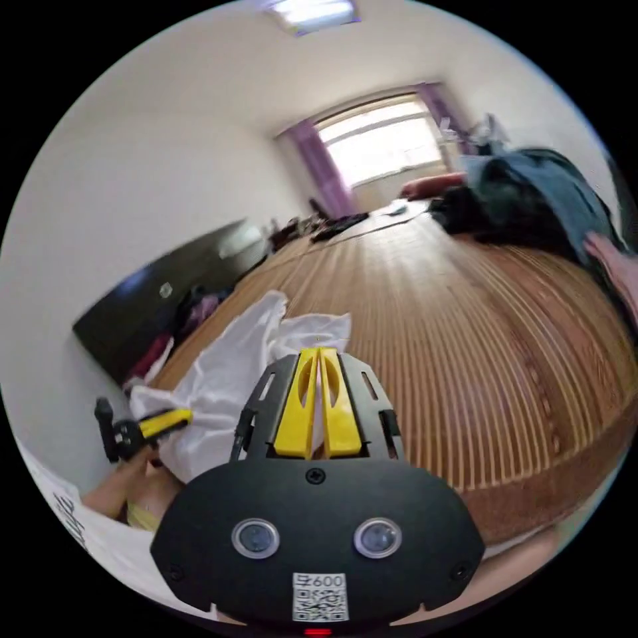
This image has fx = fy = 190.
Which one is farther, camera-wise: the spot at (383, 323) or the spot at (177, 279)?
Probably the spot at (177, 279).
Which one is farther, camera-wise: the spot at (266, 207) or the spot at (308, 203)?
Probably the spot at (308, 203).
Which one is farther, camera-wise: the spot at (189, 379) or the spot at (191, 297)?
Probably the spot at (191, 297).
